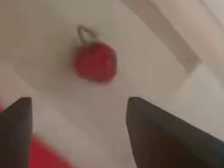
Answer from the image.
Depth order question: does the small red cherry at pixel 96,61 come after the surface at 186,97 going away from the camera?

no

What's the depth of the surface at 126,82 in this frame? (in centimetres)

~19.8 centimeters

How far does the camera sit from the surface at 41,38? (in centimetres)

~16.9 centimeters

